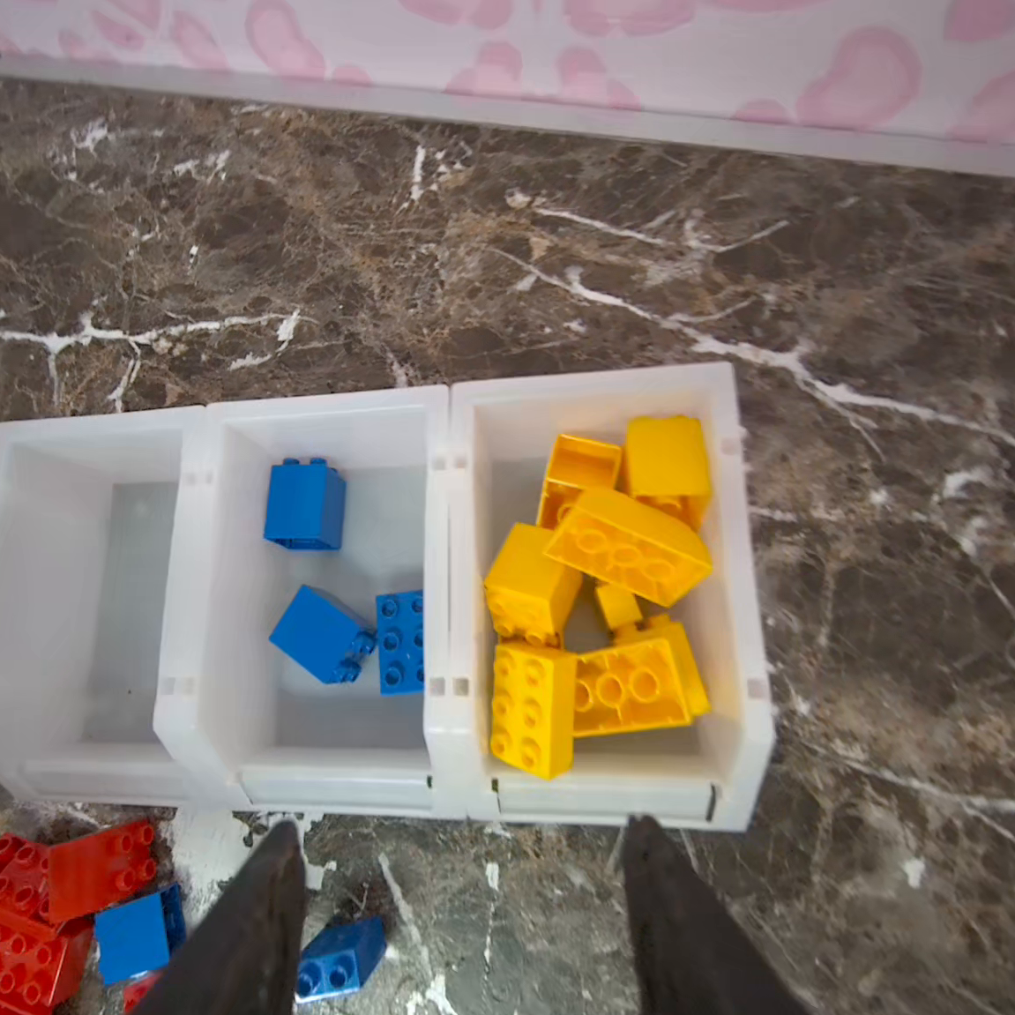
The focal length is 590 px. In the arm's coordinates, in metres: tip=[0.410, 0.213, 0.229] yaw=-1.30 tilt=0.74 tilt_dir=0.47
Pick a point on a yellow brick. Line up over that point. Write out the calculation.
Yellow brick: pixel (532, 744)
Spot straight below the gripper: (530, 748)
Offset right in the image ≈ 0.001 m
Offset up in the image ≈ 0.002 m
Image right, in the arm's axes = (cos(yaw), sin(yaw)) = (cos(-1.30), sin(-1.30)) = (0.267, -0.964)
Image up, in the arm's axes = (-sin(yaw), cos(yaw)) = (0.964, 0.267)
Move = offset right · image right + offset up · image up = 0.001 · (0.267, -0.964) + 0.002 · (0.964, 0.267) = (0.002, 0.000) m
Goal = tip + move = (0.410, 0.213) + (0.002, 0.000) = (0.412, 0.213) m
Length of the move = √(0.002² + 0.000²) = 0.002 m
Lined up before moving (within 0.02 m)? 0.002 < 0.02, so yes
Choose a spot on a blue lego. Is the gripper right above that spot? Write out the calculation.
Blue lego: pixel (309, 491)
Spot straight below the gripper: (530, 748)
Offset right in the image ≈ -0.114 m
Offset up in the image ≈ 0.116 m
Image right, in the arm's axes = (cos(yaw), sin(yaw)) = (cos(-1.30), sin(-1.30)) = (0.267, -0.964)
Image up, in the arm's axes = (-sin(yaw), cos(yaw)) = (0.964, 0.267)
Move = offset right · image right + offset up · image up = -0.114 · (0.267, -0.964) + 0.116 · (0.964, 0.267) = (0.081, 0.141) m
Goal = tip + move = (0.410, 0.213) + (0.081, 0.141) = (0.491, 0.354) m
Length of the move = √(0.081² + 0.141²) = 0.163 m
Lined up (within 0.02 m)? 0.163 ≥ 0.02, so no
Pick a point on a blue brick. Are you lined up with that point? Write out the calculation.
Blue brick: pixel (138, 932)
Spot straight below the gripper: (530, 748)
Offset right in the image ≈ -0.203 m
Offset up in the image ≈ -0.091 m
Image right, in the arm's axes = (cos(yaw), sin(yaw)) = (cos(-1.30), sin(-1.30)) = (0.267, -0.964)
Image up, in the arm's axes = (-sin(yaw), cos(yaw)) = (0.964, 0.267)
Move = offset right · image right + offset up · image up = -0.203 · (0.267, -0.964) + (-0.091) · (0.964, 0.267) = (-0.142, 0.171) m
Goal = tip + move = (0.410, 0.213) + (-0.142, 0.171) = (0.268, 0.384) m
Length of the move = √((-0.142)² + 0.171²) = 0.222 m
Lined up (within 0.02 m)? 0.222 ≥ 0.02, so no
